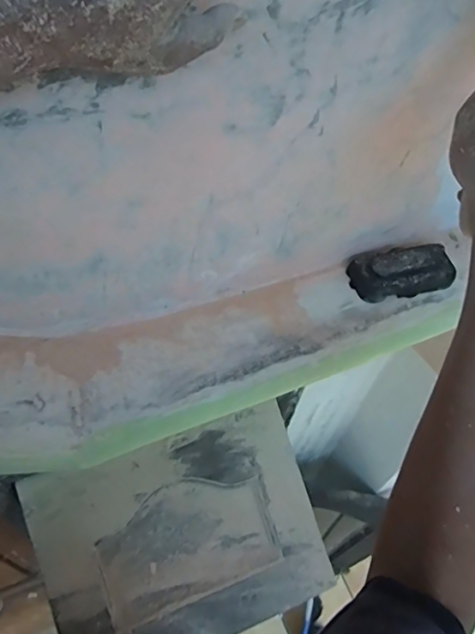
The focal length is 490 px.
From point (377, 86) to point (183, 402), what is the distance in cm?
28.8

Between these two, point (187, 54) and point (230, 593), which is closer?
point (187, 54)

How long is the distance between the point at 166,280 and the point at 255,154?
0.426ft

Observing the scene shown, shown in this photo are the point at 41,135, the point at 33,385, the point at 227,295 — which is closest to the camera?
the point at 41,135

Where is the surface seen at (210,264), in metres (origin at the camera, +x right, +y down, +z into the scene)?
(-0.024, -0.046, 0.430)

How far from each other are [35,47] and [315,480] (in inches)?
43.54

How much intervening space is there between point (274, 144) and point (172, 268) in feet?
0.426

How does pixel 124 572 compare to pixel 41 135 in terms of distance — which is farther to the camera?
pixel 124 572

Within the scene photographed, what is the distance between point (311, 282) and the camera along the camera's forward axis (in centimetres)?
50.1

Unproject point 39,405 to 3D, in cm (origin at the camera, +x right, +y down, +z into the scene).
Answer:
(-15.5, 6.9, 37.6)

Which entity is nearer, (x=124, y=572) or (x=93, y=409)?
(x=93, y=409)

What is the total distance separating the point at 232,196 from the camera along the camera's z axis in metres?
0.382

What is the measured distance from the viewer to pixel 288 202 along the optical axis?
0.413 meters

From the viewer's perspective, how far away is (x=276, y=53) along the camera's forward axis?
305 millimetres

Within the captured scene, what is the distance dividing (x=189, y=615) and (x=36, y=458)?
41.6 centimetres

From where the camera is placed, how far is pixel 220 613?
64.9 centimetres

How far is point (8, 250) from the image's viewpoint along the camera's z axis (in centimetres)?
33.3

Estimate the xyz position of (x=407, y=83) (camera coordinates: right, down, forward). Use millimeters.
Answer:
(126, -173, 368)

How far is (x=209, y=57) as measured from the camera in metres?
0.289

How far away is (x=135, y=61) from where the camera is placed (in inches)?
9.05

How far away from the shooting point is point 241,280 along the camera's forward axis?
467mm

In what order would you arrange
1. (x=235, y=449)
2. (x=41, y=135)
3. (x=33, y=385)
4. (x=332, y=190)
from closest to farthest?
(x=41, y=135) → (x=33, y=385) → (x=332, y=190) → (x=235, y=449)

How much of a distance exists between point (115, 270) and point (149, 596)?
1.571 ft
